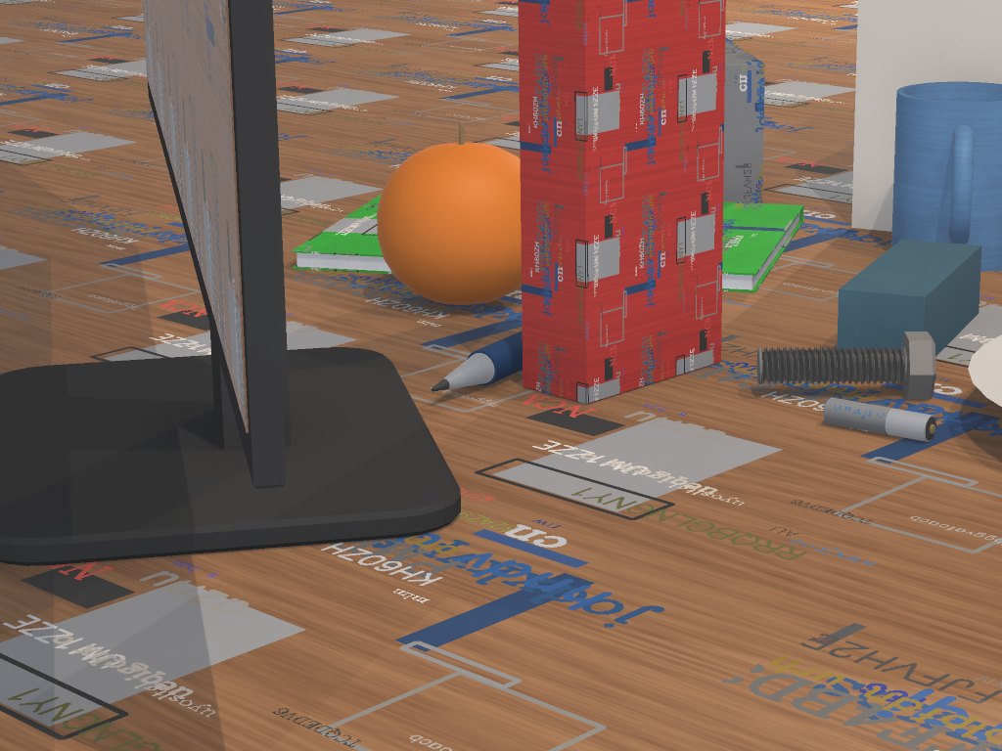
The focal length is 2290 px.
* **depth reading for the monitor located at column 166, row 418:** 89.5 cm
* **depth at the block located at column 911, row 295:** 97.2 cm
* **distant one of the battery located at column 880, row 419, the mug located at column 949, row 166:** The mug
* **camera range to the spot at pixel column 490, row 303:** 110.0 cm
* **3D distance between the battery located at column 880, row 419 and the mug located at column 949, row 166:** 28.3 cm
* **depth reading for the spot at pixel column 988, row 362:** 91.6 cm
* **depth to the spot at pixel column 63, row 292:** 113.3 cm
